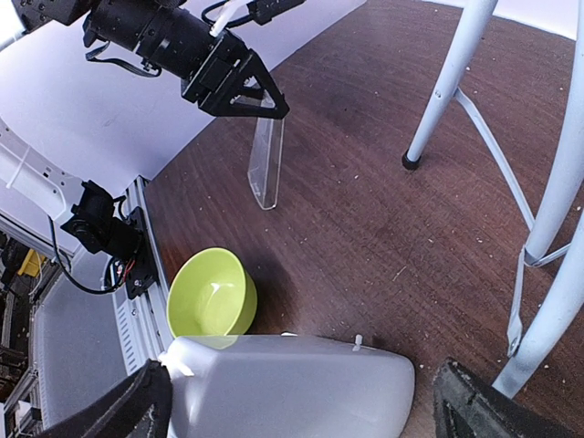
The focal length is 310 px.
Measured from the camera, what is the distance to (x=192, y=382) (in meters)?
0.090

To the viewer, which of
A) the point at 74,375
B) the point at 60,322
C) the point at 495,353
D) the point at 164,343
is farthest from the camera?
the point at 60,322

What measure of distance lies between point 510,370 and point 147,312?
44.8 cm

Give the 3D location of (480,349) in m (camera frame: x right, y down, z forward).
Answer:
(0.152, 0.110, 0.208)

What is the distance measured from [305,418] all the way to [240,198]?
346 mm

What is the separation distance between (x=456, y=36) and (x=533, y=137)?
0.758 feet

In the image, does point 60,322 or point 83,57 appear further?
point 60,322

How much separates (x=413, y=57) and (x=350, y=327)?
405 millimetres

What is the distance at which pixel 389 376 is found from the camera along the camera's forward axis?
184 mm

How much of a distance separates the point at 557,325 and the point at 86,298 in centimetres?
69.0

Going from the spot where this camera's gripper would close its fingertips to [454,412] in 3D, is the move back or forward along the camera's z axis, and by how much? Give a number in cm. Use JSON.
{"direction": "back", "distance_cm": 1.7}

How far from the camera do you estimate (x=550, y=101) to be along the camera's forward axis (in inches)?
10.74

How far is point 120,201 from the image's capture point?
602 mm

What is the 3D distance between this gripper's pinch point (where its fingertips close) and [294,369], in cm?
3.1

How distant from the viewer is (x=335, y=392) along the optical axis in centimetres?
13.9

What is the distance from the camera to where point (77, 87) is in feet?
1.529

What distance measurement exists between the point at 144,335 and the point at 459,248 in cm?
41.5

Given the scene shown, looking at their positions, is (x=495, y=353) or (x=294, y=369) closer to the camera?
(x=294, y=369)

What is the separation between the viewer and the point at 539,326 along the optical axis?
0.263 ft

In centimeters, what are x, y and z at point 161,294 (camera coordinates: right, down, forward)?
(-19.8, 11.3, 41.5)

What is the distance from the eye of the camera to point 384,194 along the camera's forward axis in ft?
1.077

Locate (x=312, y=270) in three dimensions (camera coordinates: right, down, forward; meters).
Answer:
(0.017, 0.057, 0.324)

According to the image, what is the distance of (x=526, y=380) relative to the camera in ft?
0.308

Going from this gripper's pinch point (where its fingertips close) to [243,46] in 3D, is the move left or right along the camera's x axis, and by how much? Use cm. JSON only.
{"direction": "left", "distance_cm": 4.7}

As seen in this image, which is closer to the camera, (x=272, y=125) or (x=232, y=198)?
(x=272, y=125)

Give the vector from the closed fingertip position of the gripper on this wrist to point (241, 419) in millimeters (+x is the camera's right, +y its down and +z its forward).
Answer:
(-21, 18, 2)

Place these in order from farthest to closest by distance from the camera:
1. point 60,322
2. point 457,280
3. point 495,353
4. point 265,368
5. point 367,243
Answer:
point 60,322
point 367,243
point 457,280
point 495,353
point 265,368
